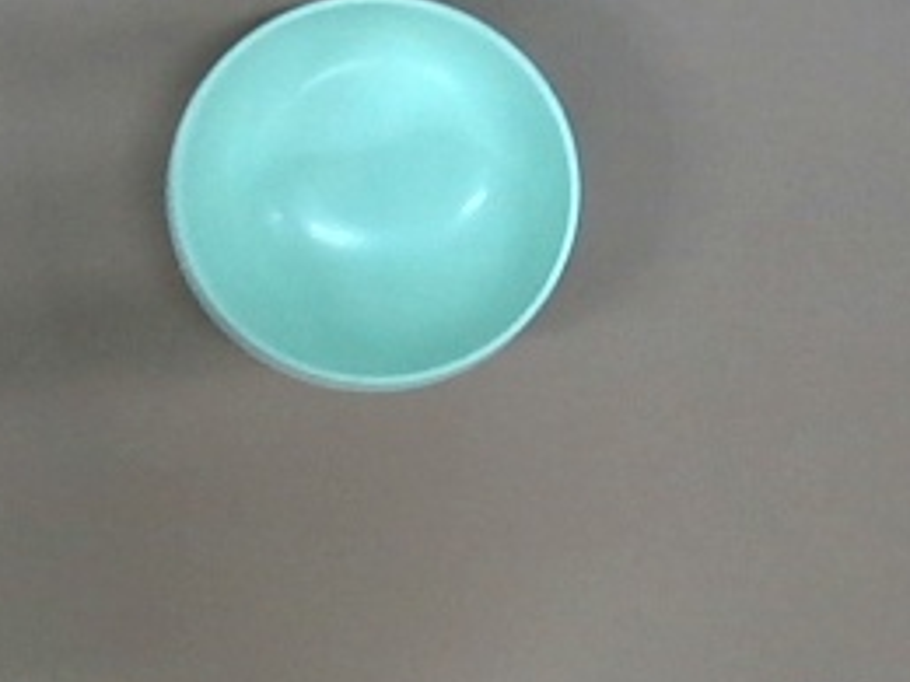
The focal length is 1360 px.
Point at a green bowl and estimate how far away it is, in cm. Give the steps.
Pixel: (376, 166)
Opposite edges: (169, 192), (579, 192)
Size in pixels = 579 − 169 = 410 px
True size ≈ 13.9 cm
Depth = focal length × true size ÷ size in pixels = 1360 × 13.9 ÷ 410 = 46.1 cm
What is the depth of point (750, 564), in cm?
54.1
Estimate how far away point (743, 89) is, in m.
0.49
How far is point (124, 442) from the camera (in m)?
0.52
